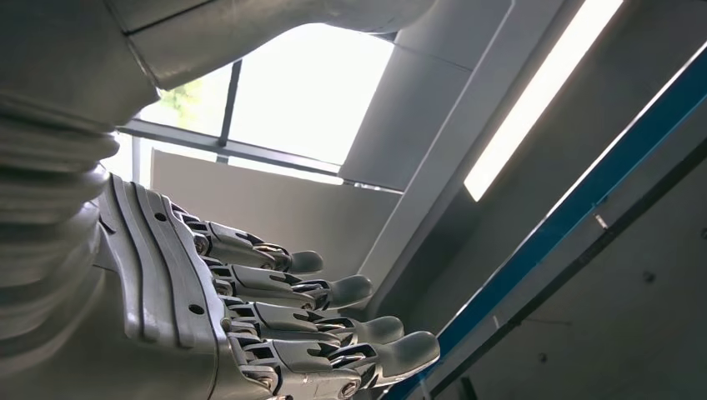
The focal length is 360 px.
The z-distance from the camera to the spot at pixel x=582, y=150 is 5.3 ft.
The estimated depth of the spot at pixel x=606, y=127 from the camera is 5.0 ft.
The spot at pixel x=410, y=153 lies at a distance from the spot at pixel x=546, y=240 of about 3.0 ft.
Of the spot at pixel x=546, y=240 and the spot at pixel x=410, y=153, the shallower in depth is the spot at pixel x=546, y=240.
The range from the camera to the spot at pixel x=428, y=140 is 6.4 ft.
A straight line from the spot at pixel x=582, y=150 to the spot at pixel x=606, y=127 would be 0.4 ft long.
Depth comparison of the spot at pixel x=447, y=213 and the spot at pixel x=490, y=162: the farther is the spot at pixel x=447, y=213.
